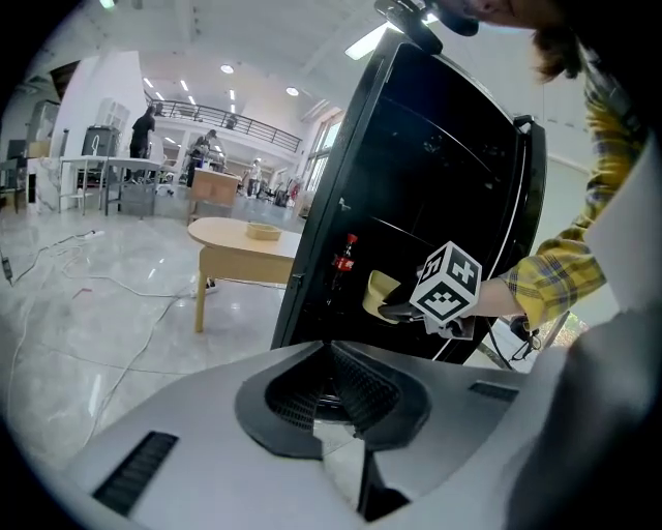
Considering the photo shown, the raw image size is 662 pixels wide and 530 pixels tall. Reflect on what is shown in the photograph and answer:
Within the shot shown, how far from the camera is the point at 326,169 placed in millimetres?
187

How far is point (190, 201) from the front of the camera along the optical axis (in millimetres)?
1543

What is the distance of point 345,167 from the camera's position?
0.185 metres

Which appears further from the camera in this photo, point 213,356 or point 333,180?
point 213,356

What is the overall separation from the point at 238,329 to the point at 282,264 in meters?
0.438

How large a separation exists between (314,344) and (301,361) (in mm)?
21

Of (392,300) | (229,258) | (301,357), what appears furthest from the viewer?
(229,258)

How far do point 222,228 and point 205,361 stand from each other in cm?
57.5

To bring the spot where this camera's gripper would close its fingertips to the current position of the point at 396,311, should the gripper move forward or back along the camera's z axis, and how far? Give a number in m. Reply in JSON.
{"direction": "forward", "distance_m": 0.182}

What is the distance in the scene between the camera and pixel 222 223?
27.54 inches

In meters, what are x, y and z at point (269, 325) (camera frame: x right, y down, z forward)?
(-0.328, 0.329, 0.793)

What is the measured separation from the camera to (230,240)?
522 mm

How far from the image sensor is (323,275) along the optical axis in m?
0.418

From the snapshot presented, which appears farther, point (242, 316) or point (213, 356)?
point (242, 316)

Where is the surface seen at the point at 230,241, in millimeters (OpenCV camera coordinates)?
(-362, -87, 512)

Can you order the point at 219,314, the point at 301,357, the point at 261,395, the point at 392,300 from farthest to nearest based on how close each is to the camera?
the point at 219,314
the point at 392,300
the point at 301,357
the point at 261,395

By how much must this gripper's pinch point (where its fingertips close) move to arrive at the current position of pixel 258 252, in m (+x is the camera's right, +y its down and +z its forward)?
(-0.259, -0.100, 0.411)

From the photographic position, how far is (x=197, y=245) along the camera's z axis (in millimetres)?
1254

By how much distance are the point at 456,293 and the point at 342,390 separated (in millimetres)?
175

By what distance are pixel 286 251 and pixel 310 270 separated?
0.438 meters

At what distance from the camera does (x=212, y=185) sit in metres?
1.543

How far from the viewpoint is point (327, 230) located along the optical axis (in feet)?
0.693

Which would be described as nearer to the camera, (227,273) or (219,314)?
(227,273)

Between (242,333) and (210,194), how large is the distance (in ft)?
6.110

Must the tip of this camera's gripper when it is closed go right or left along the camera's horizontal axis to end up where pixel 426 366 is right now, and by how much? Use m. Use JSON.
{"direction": "right", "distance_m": 0.039}

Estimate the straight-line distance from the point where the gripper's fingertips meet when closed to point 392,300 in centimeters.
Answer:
25.0

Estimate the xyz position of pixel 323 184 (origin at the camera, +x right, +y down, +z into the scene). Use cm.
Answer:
(-0.8, -10.7, 19.3)
